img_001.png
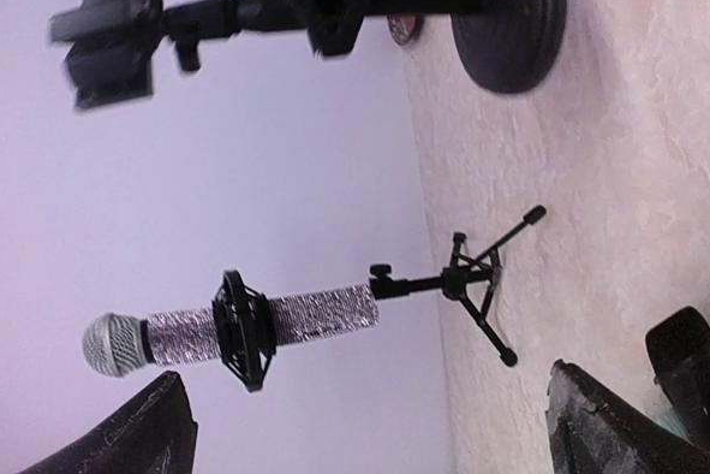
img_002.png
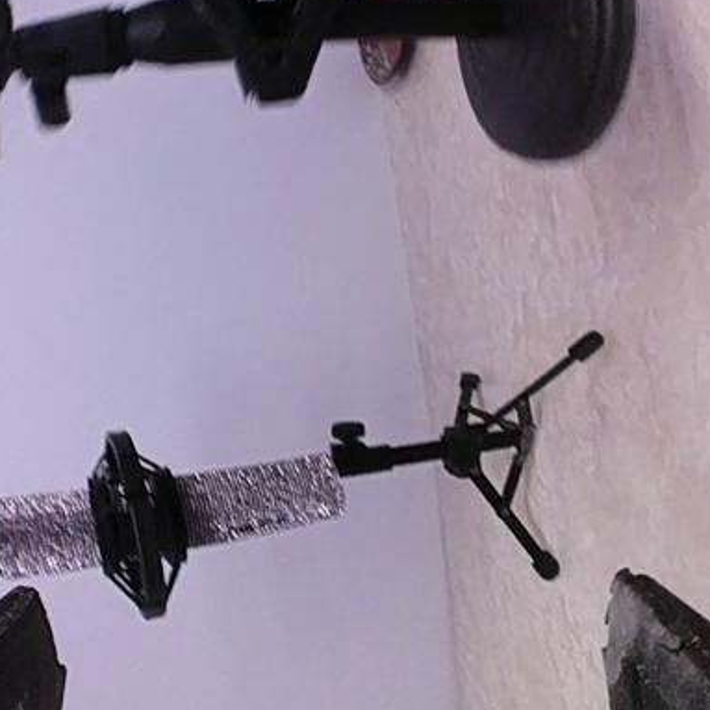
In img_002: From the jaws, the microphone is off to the left as seen in the photo.
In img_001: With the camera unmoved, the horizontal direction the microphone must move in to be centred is right.
